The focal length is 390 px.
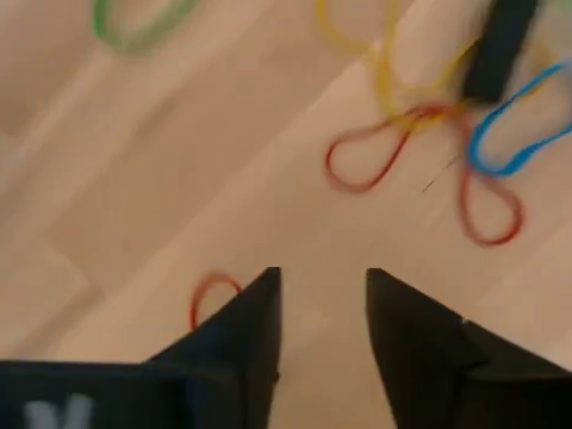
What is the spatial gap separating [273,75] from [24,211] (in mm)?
147

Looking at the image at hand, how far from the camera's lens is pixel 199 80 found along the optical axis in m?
0.192

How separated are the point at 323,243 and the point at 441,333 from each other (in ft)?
0.440

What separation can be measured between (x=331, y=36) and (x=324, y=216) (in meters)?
0.089

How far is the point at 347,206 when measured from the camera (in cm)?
20.1

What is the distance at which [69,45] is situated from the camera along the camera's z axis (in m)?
0.189

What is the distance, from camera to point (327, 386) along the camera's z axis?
21.0 cm

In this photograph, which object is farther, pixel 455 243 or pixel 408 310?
pixel 455 243

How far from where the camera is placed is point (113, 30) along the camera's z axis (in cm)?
18.9

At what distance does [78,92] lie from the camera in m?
0.191

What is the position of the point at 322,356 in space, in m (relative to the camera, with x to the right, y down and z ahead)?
(0.019, 0.077, 0.208)

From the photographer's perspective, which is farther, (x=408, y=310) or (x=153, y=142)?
(x=153, y=142)

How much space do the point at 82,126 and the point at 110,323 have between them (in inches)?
4.11

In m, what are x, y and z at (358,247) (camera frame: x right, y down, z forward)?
(0.037, 0.017, 0.203)

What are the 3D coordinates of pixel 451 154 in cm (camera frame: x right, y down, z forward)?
(8.4, -3.1, 19.9)

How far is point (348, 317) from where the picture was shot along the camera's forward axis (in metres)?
0.207

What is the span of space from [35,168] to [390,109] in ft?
0.605

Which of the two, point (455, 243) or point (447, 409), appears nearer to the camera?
point (447, 409)

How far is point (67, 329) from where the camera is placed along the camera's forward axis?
20.4 centimetres

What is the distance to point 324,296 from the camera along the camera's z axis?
0.205m

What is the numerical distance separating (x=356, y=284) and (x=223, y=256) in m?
0.072
